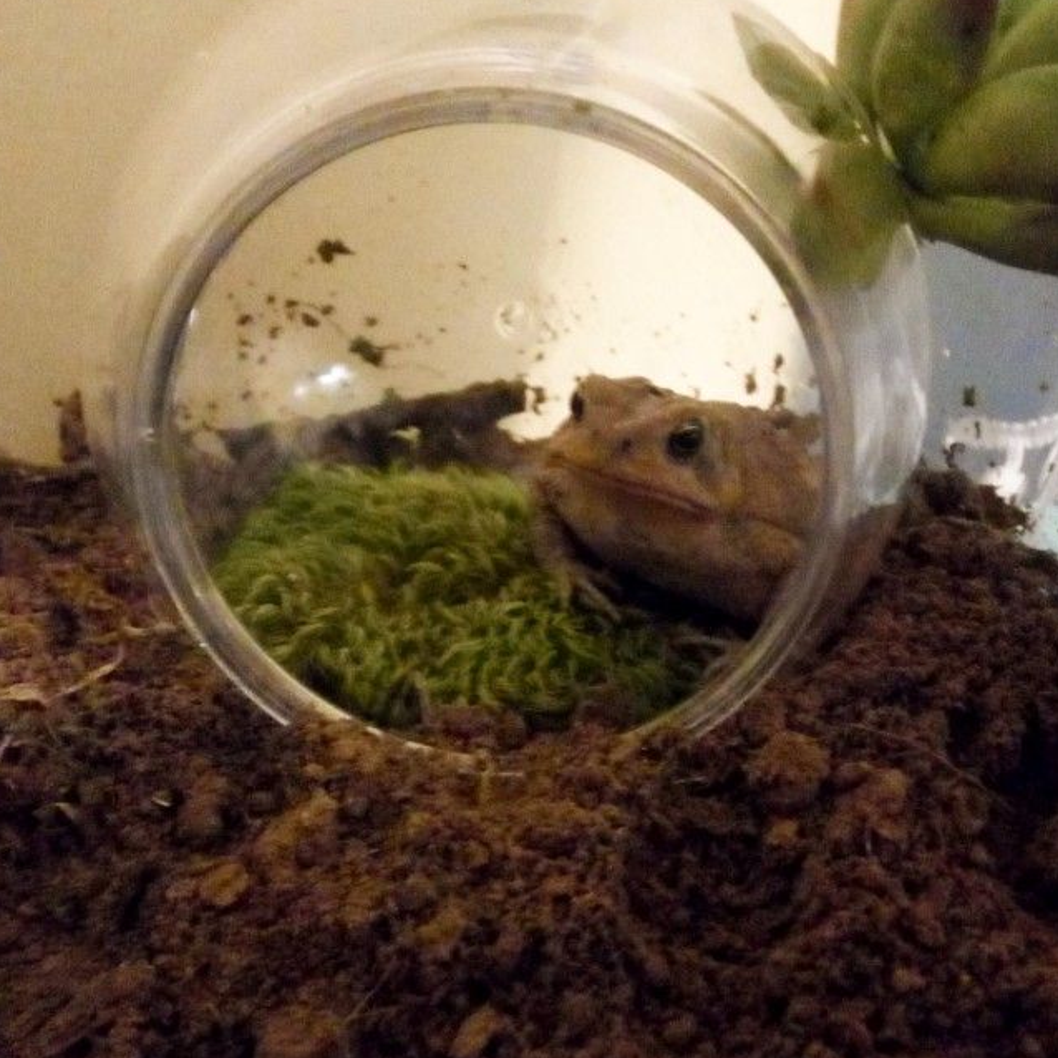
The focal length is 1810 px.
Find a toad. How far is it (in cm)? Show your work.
Location: (675, 496)
Opposite edges: (533, 476), (816, 513)
Span in pixels = √((816 - 533)² + (513 - 476)²) = 285 px
Actual span ≈ 4.7 cm
Distance from the camera = focal length × actual span / span in pixels = 1810 × 4.7 / 285 = 29.8 cm
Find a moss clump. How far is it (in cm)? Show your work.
Location: (436, 606)
Opposite edges: (231, 543), (695, 682)
Span in pixels = √((695 - 231)² + (682 - 543)²) = 484 px
Actual span ≈ 8.1 cm
Distance from the camera = focal length × actual span / span in pixels = 1810 × 8.1 / 484 = 30.3 cm
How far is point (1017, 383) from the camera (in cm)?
35.3
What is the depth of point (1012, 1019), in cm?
22.5
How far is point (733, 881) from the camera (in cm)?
24.7
